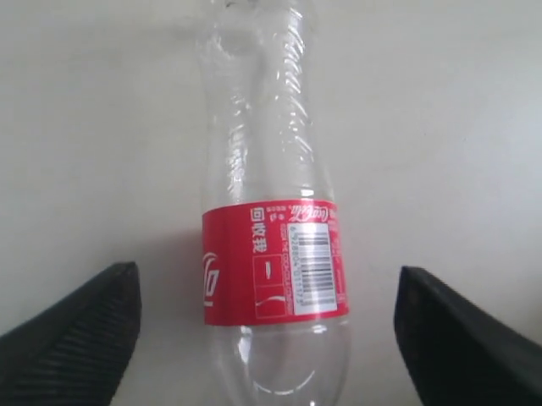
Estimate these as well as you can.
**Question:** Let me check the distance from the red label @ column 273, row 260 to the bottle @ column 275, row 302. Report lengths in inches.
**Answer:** 0.6 inches

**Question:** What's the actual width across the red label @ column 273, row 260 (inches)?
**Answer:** 2.3 inches

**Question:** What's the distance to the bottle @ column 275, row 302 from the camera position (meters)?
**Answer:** 0.156 meters

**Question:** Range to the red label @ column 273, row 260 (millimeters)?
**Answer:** 160 millimeters

